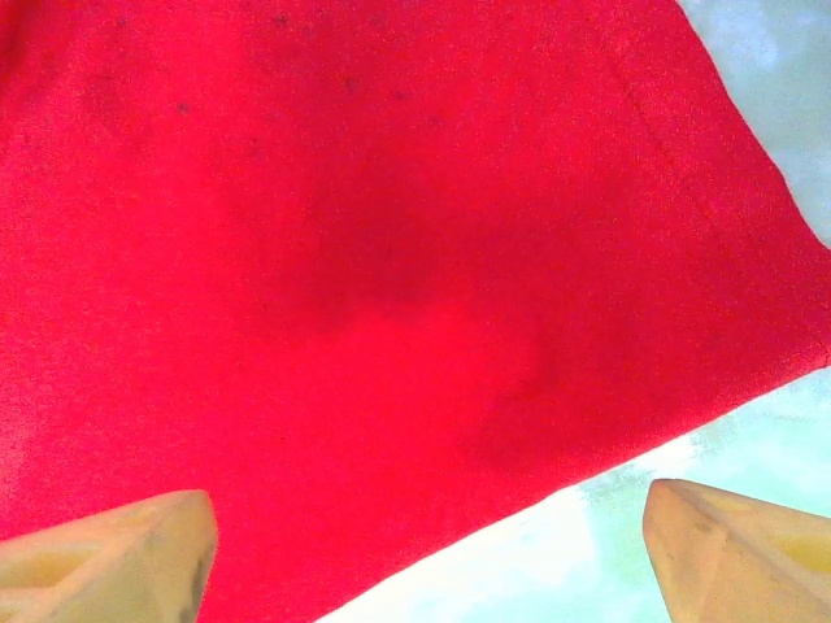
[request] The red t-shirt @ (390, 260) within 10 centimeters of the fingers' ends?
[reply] Yep.
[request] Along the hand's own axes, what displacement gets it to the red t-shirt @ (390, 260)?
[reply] Left: 1.0 centimeters, up: 2.7 centimeters, forward: 6.1 centimeters.
